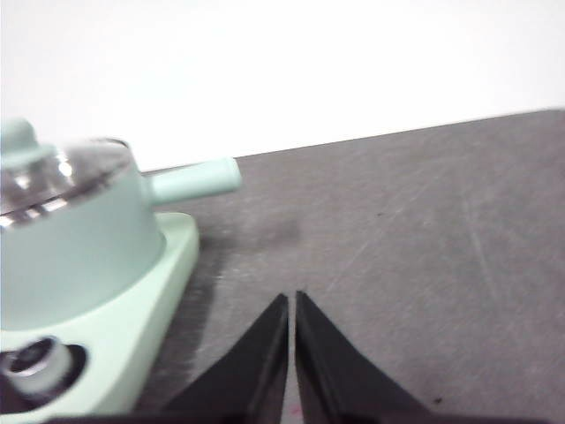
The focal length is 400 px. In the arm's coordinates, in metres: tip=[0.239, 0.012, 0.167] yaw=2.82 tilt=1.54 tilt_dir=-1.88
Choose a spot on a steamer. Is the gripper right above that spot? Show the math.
Steamer: at (74, 247)
Going straight down, the gripper lands: below the image
Gap right in the image ≈ -0.163 m
Gap up in the image ≈ 0.147 m
Image right, in the arm's axes = (cos(yaw), sin(yaw)) = (cos(2.82), sin(2.82)) = (-0.949, 0.316)
Image up, in the arm's axes = (-sin(yaw), cos(yaw)) = (-0.316, -0.949)
Move = gap right × image right + gap up × image up = -0.163 × (-0.949, 0.316) + 0.147 × (-0.316, -0.949) = (0.108, -0.191) m
Goal = tip + move = (0.239, 0.012) + (0.108, -0.191) = (0.347, -0.179) m
Length of the move = √(0.108² + (-0.191)²) = 0.219 m
Lined up (within 0.02 m)? 0.219 ≥ 0.02, so no
